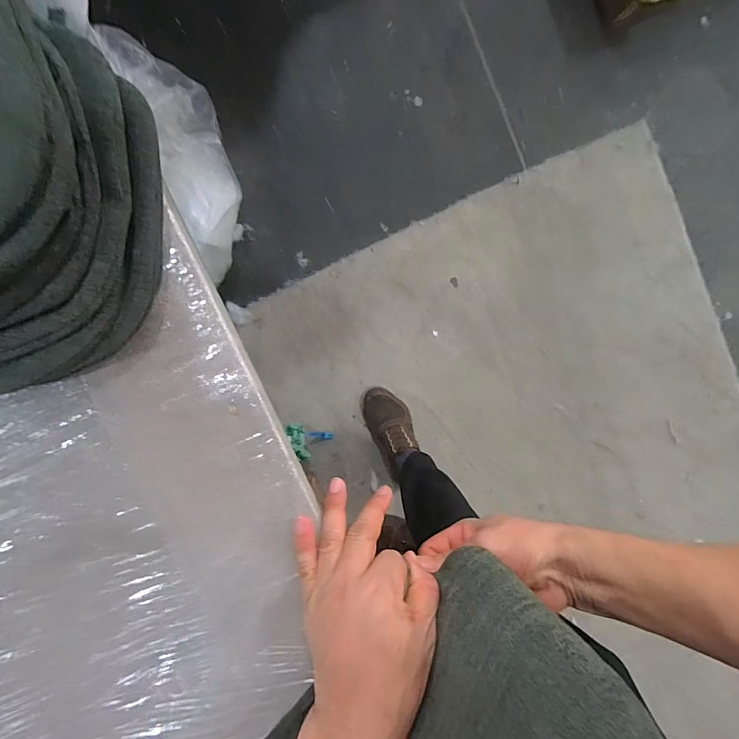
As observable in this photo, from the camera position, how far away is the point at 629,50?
1022 millimetres

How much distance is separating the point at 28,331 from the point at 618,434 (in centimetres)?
128.0

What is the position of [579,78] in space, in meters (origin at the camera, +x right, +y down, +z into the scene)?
(0.518, -0.716, 1.021)

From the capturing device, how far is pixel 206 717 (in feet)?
1.109

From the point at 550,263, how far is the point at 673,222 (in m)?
0.328

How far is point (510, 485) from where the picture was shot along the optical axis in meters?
1.116

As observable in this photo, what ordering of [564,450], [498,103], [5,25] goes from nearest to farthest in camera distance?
[5,25]
[498,103]
[564,450]

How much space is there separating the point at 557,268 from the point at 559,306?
9.9cm

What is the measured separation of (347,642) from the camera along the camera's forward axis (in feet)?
0.902

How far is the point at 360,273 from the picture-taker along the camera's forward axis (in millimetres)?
1051

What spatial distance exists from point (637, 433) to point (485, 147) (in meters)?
0.870

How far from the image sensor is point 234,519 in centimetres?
32.2

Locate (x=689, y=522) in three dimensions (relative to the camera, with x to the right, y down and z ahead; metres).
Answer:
(0.902, 0.431, 1.168)

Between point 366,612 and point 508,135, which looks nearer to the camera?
point 366,612

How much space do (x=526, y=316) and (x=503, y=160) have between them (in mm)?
393

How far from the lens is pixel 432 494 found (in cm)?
86.1

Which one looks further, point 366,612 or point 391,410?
point 391,410

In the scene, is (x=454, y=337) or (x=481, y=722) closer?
(x=481, y=722)

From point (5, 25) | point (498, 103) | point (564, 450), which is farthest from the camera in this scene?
point (564, 450)

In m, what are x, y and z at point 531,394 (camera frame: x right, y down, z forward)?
(0.433, 0.067, 1.107)

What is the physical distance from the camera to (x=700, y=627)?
27.3 cm

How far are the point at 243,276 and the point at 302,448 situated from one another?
442 millimetres

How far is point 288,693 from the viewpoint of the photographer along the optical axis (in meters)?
0.339
